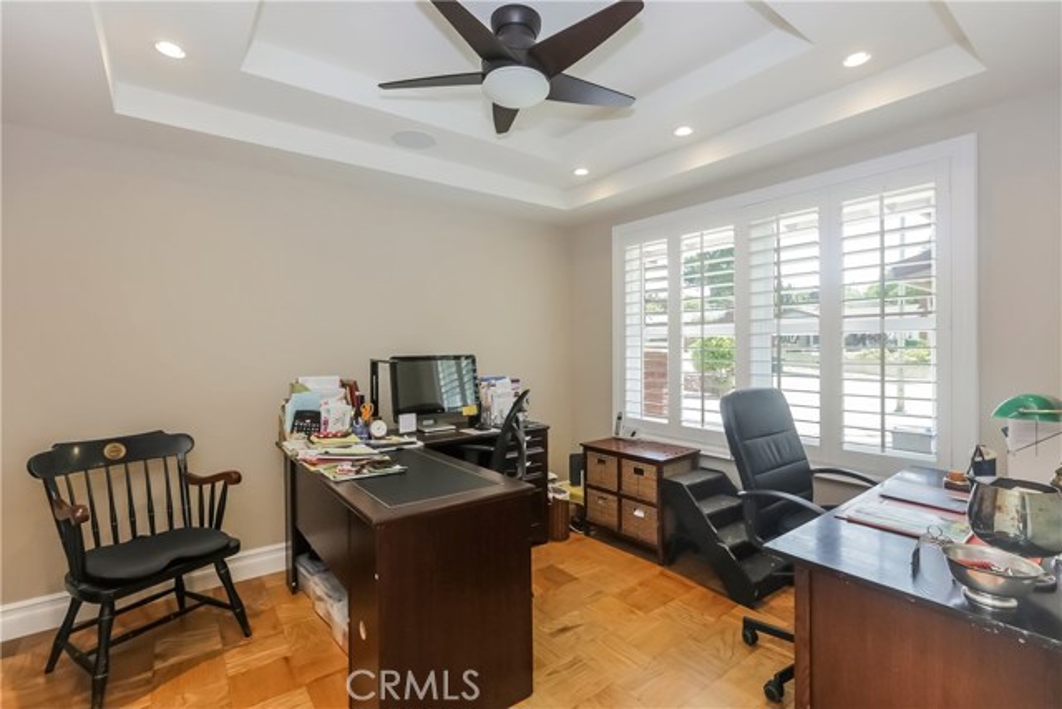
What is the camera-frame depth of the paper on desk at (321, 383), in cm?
285.1
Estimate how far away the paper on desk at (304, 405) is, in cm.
268.1
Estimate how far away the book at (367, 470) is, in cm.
212.5
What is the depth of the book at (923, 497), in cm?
190.0
